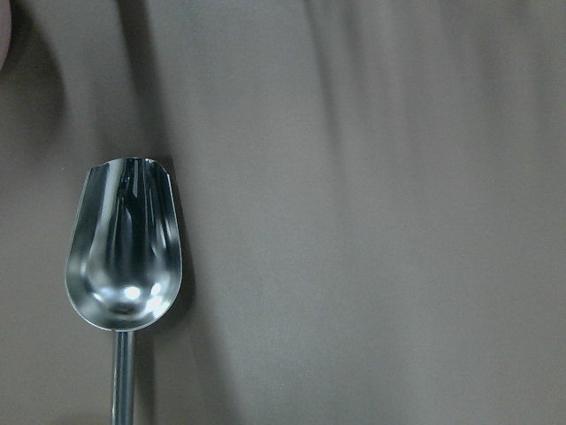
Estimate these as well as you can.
- depth reading for the spot at <518, 138> (millimetres): 381
- distance from camera to the spot at <20, 402> (millimetres): 394
- the spot at <35, 328> depth (millimetres): 385
- the spot at <7, 353> range from camera (millimetres): 387
- the spot at <455, 378> distance from viewpoint (millimetres): 409
- distance from camera to the spot at <294, 343> (millimetres): 398
- depth at the spot at <266, 169> (millimetres): 375
